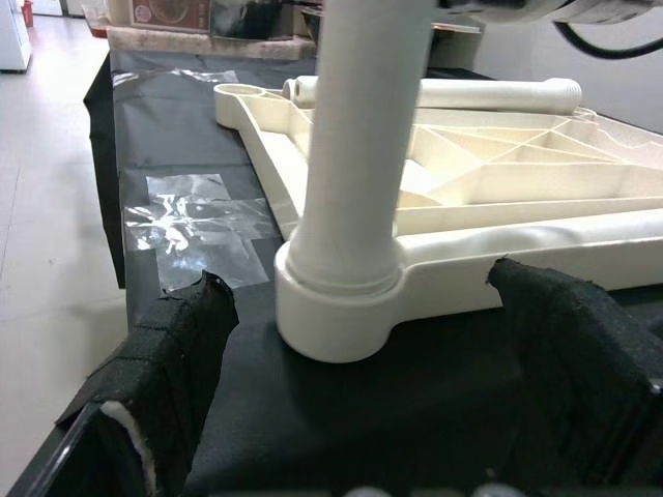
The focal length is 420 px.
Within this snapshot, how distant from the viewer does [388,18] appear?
119 millimetres

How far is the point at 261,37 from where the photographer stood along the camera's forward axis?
1.07 metres

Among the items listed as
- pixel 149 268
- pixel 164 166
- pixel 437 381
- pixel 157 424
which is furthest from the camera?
pixel 164 166

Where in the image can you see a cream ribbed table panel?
[497,208]

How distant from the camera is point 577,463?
7.0 cm

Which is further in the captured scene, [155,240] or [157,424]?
[155,240]

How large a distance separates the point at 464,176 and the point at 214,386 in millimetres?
205

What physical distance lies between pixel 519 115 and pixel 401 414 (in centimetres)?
42.4

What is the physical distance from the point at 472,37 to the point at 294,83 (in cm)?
73.5

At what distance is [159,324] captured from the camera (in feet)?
0.24

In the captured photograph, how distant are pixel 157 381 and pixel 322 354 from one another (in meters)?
0.11

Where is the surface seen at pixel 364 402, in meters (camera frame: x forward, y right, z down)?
(0.156, 0.012, 0.059)

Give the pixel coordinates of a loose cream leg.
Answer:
(467, 95)

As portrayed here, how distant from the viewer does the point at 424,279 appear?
16.4 cm

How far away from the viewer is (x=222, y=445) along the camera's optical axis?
0.449 feet

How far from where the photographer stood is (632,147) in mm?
389

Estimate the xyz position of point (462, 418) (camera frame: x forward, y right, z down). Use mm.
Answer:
(158, 49, 66)

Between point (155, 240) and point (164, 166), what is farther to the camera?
point (164, 166)

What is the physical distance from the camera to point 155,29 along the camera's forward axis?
0.98 m
